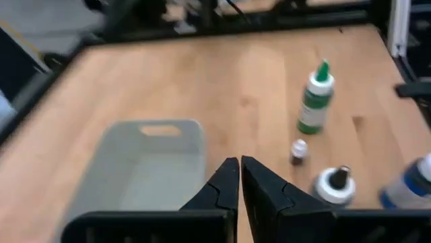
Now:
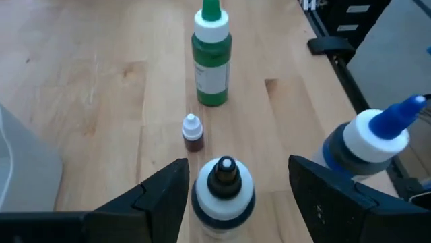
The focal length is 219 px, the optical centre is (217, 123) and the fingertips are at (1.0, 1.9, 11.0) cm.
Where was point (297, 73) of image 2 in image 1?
[382, 112]
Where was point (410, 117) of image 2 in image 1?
out of view
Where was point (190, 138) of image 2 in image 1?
[298, 156]
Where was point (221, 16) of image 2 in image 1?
[327, 78]
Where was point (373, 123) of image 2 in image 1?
out of view
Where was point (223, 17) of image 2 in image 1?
[330, 78]
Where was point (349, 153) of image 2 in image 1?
[425, 180]
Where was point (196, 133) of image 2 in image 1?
[302, 152]
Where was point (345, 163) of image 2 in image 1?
[420, 186]
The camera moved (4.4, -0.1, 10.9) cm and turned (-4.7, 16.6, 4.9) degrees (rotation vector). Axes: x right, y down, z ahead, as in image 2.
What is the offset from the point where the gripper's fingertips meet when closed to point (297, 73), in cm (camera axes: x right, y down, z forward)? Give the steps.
Same point in image 1: (382, 112)
Lens distortion: small, but the point shifts too little to triangulate reliably
Depth by eye ≈ 26.4 cm
Right of the camera = (x − centre x) × depth ÷ focal length = (297 − 217) × 26.4 ÷ 219 = 9.6 cm
Down from the camera = (y − centre y) × depth ÷ focal length = (73 − 123) × 26.4 ÷ 219 = -6.0 cm
From the fingertips = (right, down, depth) − fingertips = (9.6, -6.0, 26.4) − (1.0, 1.9, 11.0) = (8.6, -7.9, 15.4) cm
Between the fingers? no
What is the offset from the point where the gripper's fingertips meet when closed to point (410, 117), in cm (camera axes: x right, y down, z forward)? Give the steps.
Same point in image 1: out of view, so can't triangulate
Depth by eye ≈ 9.9 cm
Right of the camera ≈ 8.9 cm
Down from the camera ≈ -0.3 cm
From the fingertips = (right, down, depth) − fingertips = (8.9, -0.3, 9.9) − (1.0, 1.9, 11.0) = (7.9, -2.2, -1.1) cm
Between the fingers? no
